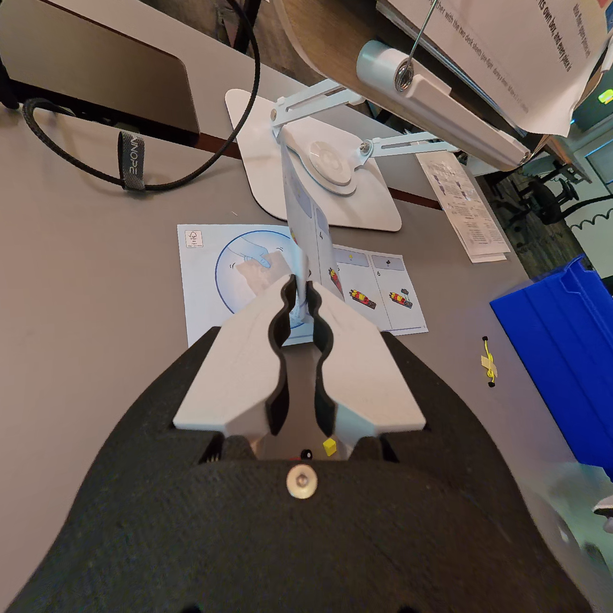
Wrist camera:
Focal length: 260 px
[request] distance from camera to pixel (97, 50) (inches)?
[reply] 8 in
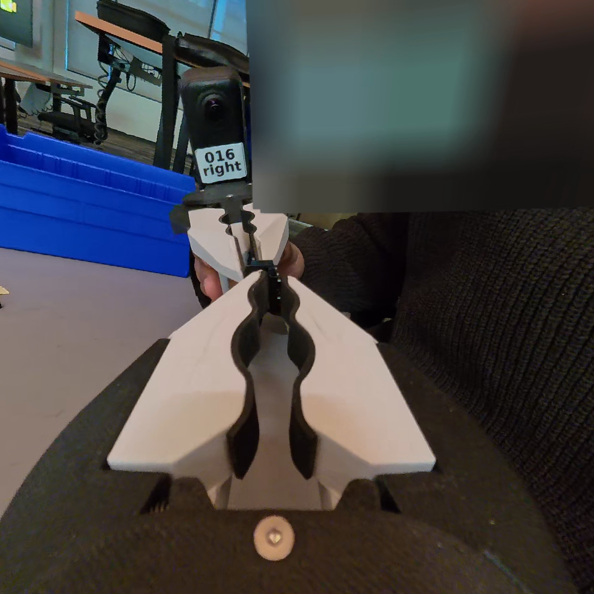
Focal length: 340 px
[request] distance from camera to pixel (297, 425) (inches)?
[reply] 3 in
